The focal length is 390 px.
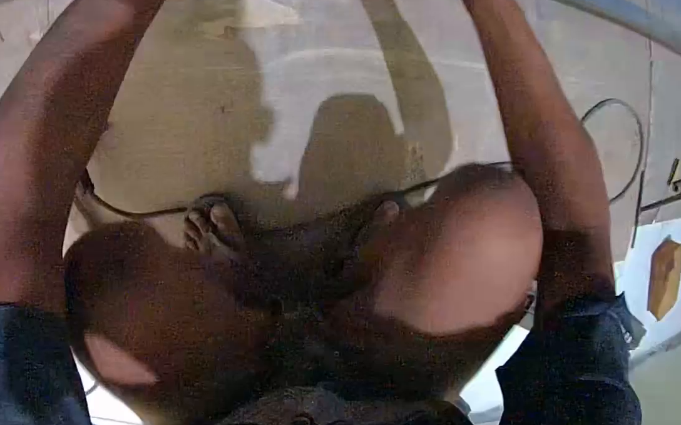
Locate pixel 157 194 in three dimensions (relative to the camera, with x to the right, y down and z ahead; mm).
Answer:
(-281, -28, 548)

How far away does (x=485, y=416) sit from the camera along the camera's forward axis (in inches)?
10.67

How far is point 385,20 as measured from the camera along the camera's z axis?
0.54 meters

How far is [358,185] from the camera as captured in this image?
0.62 meters

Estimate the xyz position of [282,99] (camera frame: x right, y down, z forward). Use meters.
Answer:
(-0.083, -0.171, 0.561)

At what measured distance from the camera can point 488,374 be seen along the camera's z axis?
0.33m

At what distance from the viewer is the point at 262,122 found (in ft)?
1.85

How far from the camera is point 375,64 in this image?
564mm

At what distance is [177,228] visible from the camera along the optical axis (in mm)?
568

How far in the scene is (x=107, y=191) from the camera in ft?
1.74

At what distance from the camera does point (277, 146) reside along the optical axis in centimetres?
57.9

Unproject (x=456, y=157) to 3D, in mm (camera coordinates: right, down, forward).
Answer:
(203, -91, 638)
